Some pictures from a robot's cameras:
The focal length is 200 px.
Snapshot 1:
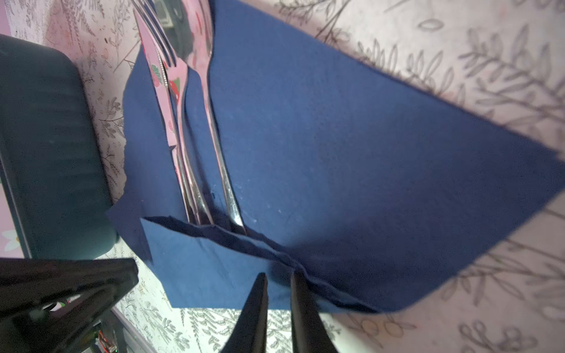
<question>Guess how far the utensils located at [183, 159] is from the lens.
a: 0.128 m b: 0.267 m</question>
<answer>a: 0.128 m</answer>
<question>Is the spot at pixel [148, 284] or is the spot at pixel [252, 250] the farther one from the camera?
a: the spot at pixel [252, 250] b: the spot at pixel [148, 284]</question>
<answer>b: the spot at pixel [148, 284]</answer>
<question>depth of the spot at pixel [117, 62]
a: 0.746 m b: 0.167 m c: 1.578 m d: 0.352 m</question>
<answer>b: 0.167 m</answer>
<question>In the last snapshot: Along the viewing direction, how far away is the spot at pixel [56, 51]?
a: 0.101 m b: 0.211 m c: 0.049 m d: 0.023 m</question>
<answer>b: 0.211 m</answer>
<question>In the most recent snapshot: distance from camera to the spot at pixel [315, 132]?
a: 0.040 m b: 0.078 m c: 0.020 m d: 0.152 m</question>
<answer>b: 0.078 m</answer>
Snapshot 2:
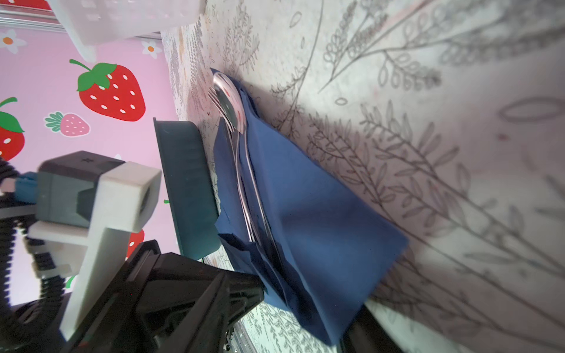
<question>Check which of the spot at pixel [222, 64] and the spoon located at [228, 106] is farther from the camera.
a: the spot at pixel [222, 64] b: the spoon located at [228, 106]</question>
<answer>a: the spot at pixel [222, 64]</answer>
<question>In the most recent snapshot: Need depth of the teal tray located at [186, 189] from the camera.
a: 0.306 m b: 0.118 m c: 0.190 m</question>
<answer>a: 0.306 m</answer>
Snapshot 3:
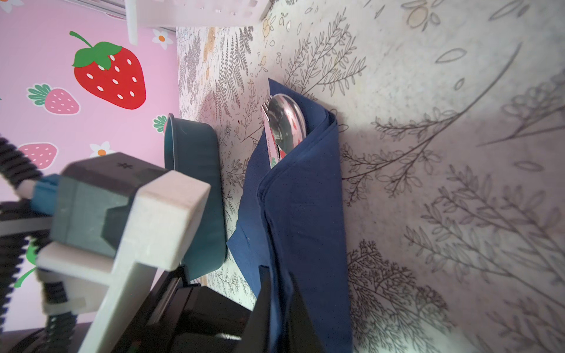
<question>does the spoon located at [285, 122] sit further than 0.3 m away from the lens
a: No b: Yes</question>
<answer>a: No</answer>
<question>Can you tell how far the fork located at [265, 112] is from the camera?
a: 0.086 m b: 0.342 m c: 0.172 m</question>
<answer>c: 0.172 m</answer>
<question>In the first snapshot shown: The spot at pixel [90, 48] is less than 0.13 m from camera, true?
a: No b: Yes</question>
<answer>a: No</answer>
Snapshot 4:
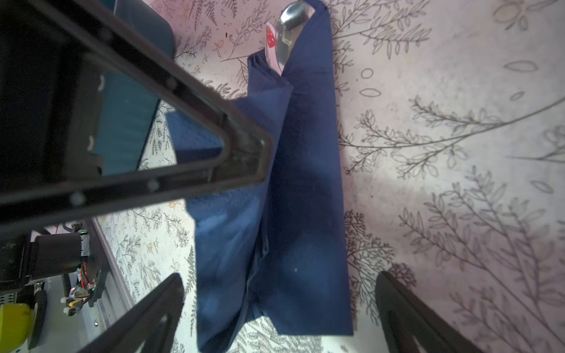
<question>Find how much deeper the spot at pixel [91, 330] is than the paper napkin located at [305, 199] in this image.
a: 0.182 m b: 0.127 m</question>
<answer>a: 0.182 m</answer>
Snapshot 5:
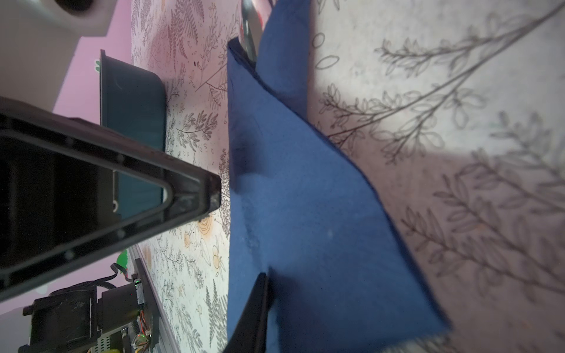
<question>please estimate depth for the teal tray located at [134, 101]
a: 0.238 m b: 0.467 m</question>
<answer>a: 0.238 m</answer>
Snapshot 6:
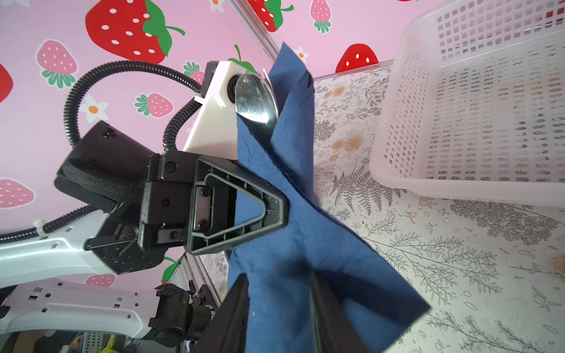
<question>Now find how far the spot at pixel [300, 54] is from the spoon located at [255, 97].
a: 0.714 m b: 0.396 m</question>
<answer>a: 0.714 m</answer>
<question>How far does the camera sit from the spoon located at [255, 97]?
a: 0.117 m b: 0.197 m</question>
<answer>a: 0.117 m</answer>
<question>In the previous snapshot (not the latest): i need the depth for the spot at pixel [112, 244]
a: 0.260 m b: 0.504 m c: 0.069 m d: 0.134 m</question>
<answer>c: 0.069 m</answer>
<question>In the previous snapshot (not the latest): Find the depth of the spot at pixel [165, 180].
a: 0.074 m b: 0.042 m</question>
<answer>a: 0.074 m</answer>
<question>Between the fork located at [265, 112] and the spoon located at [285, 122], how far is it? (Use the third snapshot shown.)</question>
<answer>0.034 m</answer>
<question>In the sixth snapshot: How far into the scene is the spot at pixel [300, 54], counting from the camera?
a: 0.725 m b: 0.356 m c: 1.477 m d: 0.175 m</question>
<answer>a: 0.725 m</answer>
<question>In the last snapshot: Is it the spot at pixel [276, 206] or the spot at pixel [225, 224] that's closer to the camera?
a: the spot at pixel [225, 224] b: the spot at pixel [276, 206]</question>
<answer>b: the spot at pixel [276, 206]</answer>
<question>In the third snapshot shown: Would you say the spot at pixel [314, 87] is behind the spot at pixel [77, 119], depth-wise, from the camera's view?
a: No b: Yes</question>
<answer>a: No</answer>
